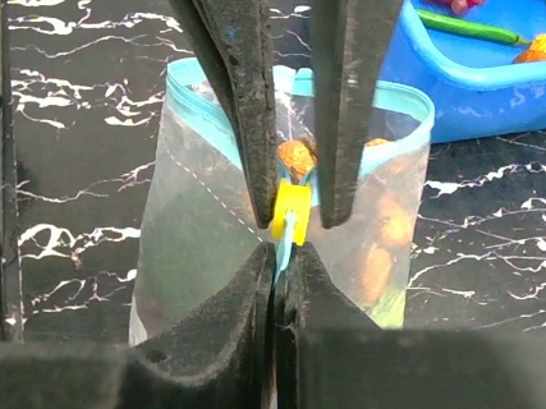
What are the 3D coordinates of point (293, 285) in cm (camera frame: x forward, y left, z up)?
(10.7, -0.4, -1.5)

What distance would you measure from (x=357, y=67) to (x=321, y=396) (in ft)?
0.31

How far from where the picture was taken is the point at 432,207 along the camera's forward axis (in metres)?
0.47

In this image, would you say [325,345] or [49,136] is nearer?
[325,345]

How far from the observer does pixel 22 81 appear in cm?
47.4

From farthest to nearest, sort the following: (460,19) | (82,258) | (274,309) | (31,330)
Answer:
1. (460,19)
2. (82,258)
3. (31,330)
4. (274,309)

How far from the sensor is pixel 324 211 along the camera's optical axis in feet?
0.44

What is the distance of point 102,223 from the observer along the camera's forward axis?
0.42 meters

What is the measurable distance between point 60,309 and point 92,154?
0.13m

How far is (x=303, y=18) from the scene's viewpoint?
0.57 meters

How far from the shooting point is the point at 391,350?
0.112 ft

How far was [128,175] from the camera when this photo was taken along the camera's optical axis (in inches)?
17.41

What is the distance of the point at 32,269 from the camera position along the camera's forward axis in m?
0.39

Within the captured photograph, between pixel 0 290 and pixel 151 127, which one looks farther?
pixel 151 127

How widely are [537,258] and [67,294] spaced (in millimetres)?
374

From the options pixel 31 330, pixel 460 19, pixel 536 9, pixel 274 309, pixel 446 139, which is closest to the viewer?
pixel 274 309

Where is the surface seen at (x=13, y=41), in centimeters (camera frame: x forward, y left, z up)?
(49.4, 22.6, 14.3)

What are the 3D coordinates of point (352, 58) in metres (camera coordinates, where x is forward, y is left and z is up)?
(0.115, -0.017, 0.031)

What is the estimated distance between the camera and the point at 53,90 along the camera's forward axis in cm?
47.3

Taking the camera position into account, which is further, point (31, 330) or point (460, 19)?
point (460, 19)

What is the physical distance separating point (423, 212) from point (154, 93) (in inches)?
10.03

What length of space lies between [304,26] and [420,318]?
0.32m

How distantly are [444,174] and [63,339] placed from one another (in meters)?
0.34
